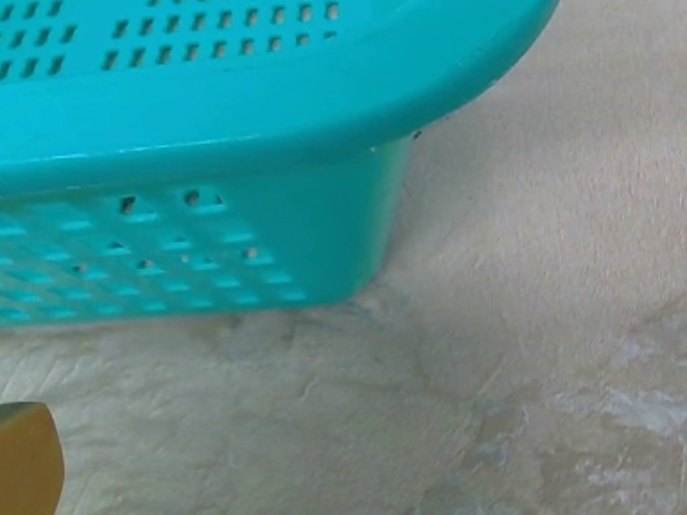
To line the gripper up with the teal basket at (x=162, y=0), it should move 3.3 in to the left and 0.8 in up.
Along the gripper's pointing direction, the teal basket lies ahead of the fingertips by 6.6 in.
